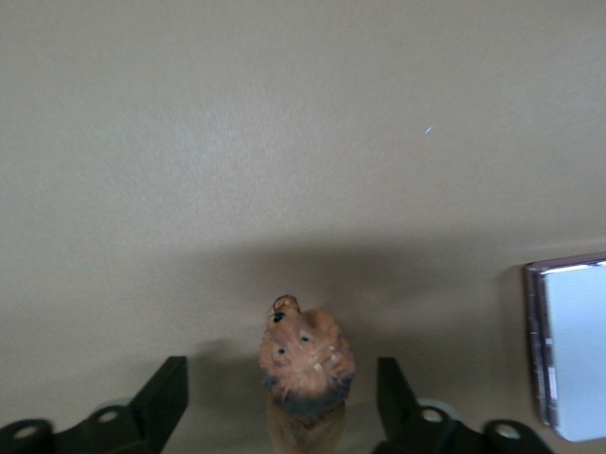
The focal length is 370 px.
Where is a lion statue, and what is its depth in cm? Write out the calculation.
Pixel: (305, 363)
Endpoints: (264, 374), (354, 374)
Size in pixels = 354 - 264 = 90 px
True size: about 3.0 cm
Distance = focal length * true size / size in pixels = 370 * 3.0 / 90 = 12.3 cm
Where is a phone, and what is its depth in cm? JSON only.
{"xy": [578, 345], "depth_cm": 17.6}
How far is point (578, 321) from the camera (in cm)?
17.6
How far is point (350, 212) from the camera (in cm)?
18.0
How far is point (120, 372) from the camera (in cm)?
18.0
